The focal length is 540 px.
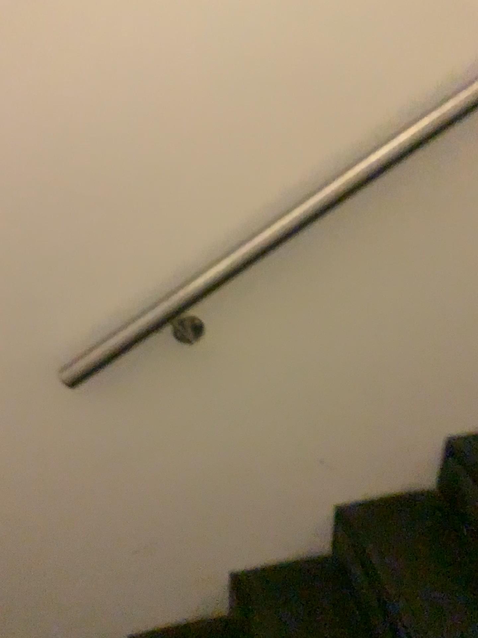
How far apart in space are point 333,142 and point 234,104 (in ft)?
0.62

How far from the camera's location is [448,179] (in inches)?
38.9

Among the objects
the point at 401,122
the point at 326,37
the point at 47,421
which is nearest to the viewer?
the point at 326,37

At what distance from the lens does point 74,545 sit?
3.94 ft

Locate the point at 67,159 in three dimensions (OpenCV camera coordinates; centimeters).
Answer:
(-27, -24, 84)

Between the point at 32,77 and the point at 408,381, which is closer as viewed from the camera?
the point at 32,77

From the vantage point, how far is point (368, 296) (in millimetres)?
1077

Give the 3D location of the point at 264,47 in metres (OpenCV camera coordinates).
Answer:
(0.04, -0.41, 0.83)

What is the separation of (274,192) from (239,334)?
0.93 ft

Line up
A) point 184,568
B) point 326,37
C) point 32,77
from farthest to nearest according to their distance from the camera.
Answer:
point 184,568
point 326,37
point 32,77

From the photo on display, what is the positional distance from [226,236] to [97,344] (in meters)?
0.29

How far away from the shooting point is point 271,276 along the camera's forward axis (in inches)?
39.9

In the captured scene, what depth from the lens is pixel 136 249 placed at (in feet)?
3.04

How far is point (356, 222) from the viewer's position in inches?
39.3

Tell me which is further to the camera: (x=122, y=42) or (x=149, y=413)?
(x=149, y=413)

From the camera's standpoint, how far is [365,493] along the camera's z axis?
1.36 m

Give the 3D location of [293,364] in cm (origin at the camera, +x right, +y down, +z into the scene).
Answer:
(12, 11, 111)

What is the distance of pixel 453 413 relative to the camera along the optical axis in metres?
1.31

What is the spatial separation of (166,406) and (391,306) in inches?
19.7

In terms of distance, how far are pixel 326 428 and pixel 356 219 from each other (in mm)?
493

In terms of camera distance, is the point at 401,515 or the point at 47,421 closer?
the point at 47,421

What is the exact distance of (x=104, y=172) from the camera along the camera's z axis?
2.81ft

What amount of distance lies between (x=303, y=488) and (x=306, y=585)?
9.4 inches
